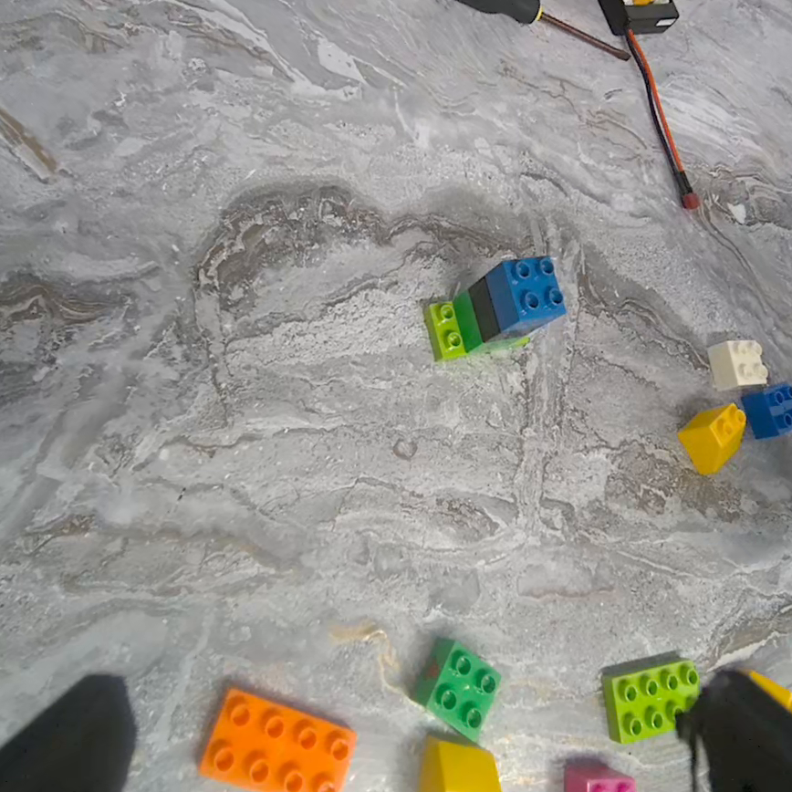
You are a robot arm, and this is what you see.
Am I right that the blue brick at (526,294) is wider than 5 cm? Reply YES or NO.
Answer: NO.
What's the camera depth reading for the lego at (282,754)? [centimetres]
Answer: Approx. 27.0 cm.
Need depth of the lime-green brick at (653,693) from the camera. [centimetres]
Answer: Approx. 35.2 cm.
